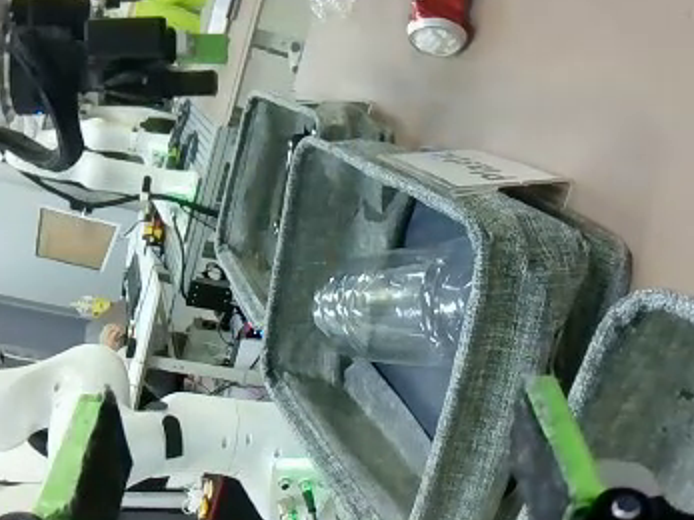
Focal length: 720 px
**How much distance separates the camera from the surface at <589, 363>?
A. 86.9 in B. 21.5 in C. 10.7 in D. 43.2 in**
C

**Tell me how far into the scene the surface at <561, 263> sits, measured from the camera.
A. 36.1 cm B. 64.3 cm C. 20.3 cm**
A

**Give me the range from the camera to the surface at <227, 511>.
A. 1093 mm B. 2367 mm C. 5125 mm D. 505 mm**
B

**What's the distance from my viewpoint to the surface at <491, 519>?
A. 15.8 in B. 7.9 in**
A

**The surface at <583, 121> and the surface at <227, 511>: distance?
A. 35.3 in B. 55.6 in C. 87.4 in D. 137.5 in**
C

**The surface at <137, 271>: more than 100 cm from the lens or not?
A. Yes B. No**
A

